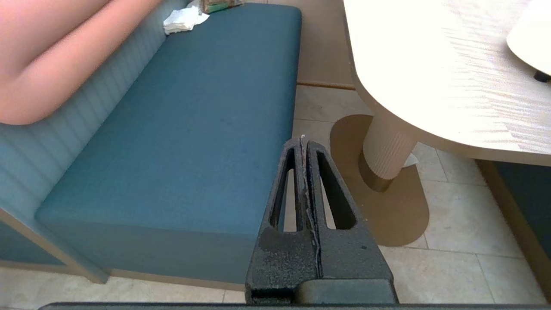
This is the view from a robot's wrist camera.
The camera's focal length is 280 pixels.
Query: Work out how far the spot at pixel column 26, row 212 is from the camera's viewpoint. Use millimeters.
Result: 572 millimetres
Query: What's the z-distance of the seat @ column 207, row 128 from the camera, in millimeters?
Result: 765 millimetres
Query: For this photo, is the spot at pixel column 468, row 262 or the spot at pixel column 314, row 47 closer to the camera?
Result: the spot at pixel column 468, row 262
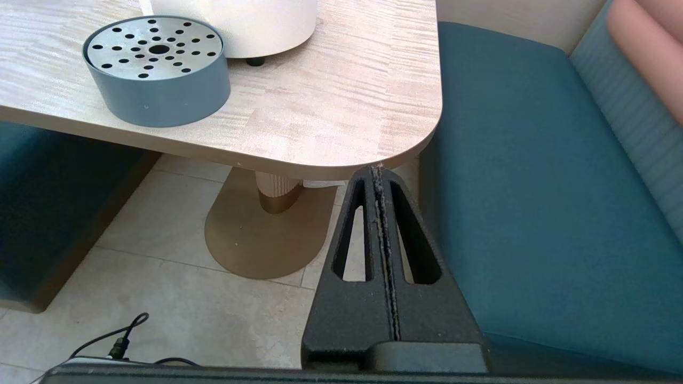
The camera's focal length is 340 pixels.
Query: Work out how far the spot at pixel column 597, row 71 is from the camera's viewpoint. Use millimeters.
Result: 1142 millimetres
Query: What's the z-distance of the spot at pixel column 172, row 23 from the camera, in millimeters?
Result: 353 millimetres
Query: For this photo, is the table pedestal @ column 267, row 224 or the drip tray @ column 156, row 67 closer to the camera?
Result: the drip tray
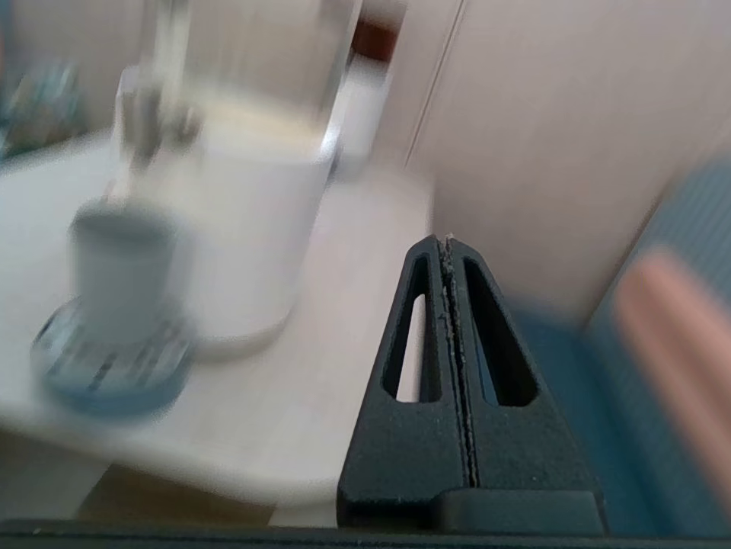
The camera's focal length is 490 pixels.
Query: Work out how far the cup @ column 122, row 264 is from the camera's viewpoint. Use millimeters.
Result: 391 millimetres
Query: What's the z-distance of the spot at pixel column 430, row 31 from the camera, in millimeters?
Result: 1275 millimetres
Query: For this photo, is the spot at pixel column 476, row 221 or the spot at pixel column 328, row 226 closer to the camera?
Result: the spot at pixel column 328, row 226
